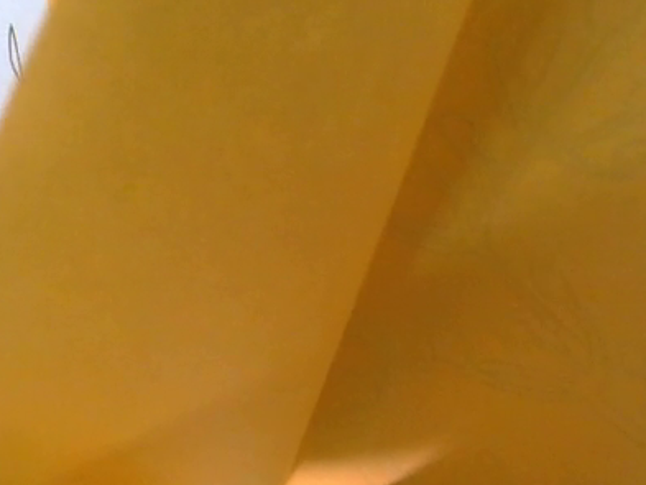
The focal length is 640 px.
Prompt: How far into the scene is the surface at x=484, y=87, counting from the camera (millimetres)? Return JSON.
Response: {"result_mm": 64}

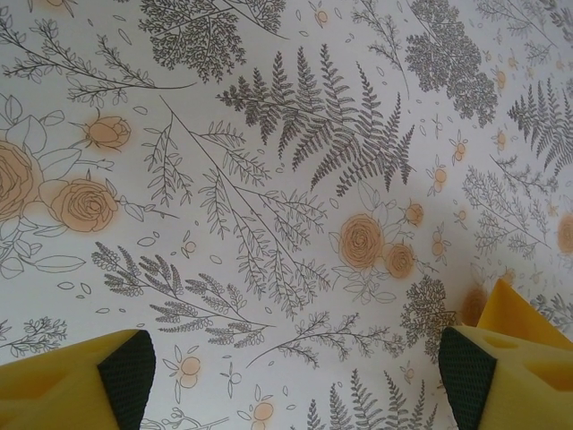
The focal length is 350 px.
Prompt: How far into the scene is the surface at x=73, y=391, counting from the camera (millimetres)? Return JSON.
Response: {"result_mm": 63}

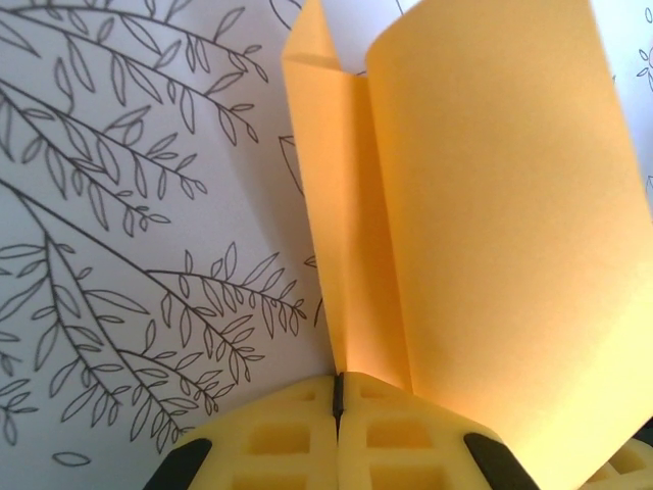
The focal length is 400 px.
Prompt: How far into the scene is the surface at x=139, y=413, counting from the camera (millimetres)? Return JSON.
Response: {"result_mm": 71}

